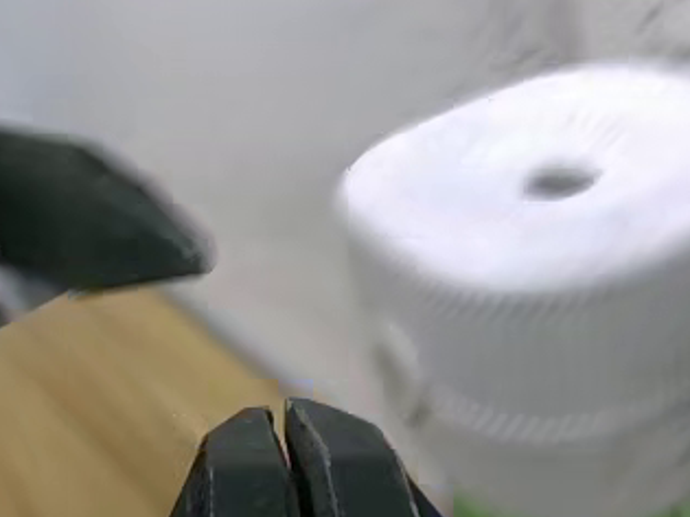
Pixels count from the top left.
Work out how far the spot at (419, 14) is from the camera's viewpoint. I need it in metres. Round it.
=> 0.27 m.
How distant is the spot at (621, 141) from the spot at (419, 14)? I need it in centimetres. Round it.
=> 13 cm.
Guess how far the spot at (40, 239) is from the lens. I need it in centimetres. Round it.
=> 15 cm.
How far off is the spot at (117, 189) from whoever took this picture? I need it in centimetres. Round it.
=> 15 cm.
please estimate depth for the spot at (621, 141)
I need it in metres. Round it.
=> 0.16 m.
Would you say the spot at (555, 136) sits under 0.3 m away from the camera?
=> Yes.
